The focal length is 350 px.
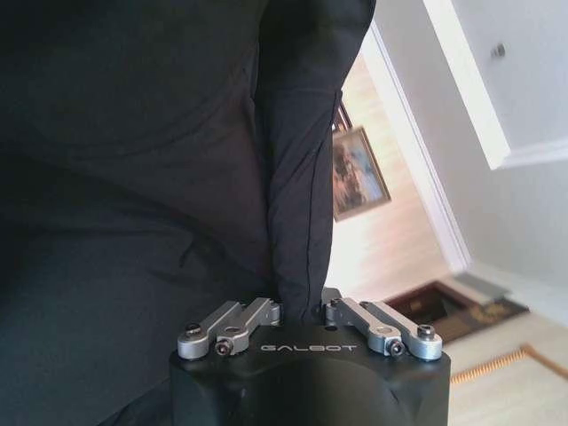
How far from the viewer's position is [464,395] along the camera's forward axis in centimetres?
192.7

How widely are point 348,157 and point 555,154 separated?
1.841 meters

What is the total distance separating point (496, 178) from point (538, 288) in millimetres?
895

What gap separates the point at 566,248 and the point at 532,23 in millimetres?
1376

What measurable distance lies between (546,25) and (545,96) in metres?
0.393

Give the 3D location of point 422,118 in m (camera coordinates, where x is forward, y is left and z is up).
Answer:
(3.358, -1.391, 0.940)

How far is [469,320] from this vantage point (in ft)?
8.528

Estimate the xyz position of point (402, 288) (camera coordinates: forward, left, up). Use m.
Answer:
(3.668, -1.300, -0.782)

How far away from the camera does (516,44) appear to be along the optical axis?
2077 mm

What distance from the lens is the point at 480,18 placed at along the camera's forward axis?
7.394 feet

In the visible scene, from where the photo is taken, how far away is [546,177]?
2.114 m

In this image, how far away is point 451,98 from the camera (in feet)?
9.003

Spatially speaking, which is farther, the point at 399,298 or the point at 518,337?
the point at 399,298

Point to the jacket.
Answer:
[134, 133]

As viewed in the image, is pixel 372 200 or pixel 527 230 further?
pixel 372 200

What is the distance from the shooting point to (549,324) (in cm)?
221.3

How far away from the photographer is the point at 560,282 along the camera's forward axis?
239.3cm
